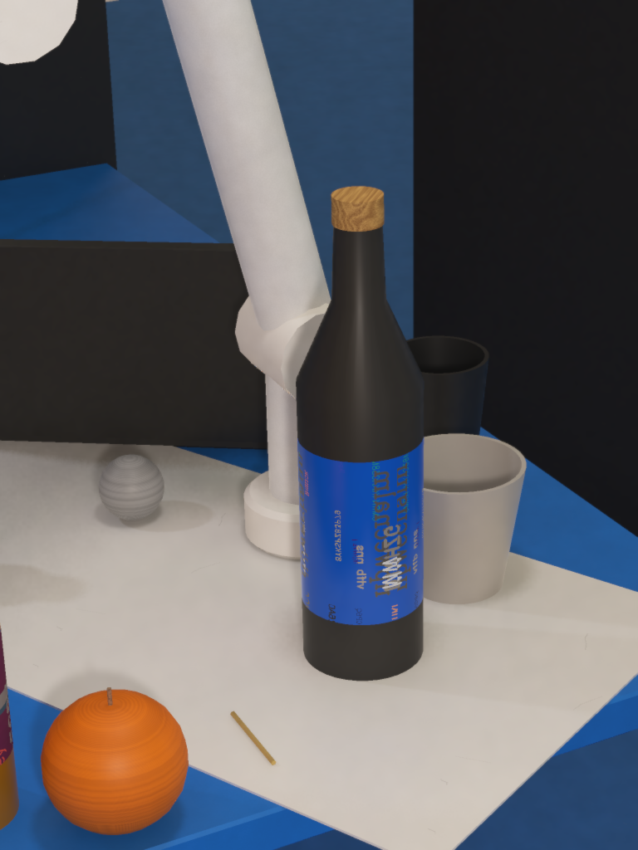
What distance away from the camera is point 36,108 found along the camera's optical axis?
2103mm

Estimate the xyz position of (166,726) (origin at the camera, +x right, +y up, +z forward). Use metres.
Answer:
(-0.082, -0.163, 1.027)

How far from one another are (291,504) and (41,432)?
0.27m

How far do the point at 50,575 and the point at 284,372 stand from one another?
218mm

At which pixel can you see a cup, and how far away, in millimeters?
(468, 519), 1218 millimeters

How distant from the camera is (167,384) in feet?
4.71

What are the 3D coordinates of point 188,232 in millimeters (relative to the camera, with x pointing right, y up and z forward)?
(-132, 196, 1943)

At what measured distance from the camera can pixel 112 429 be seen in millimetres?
1479

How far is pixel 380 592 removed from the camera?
1.15 metres

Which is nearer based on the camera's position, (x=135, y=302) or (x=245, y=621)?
(x=245, y=621)

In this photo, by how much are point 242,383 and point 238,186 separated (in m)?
0.25

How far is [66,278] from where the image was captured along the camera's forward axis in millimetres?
1363

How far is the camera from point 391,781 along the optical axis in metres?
1.08

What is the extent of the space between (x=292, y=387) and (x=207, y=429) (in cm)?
22.5

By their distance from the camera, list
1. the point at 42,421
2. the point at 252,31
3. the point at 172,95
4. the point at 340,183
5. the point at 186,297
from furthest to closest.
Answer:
1. the point at 172,95
2. the point at 340,183
3. the point at 42,421
4. the point at 186,297
5. the point at 252,31

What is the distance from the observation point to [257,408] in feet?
4.74

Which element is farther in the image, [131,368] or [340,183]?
[340,183]

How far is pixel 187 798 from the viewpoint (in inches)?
42.21
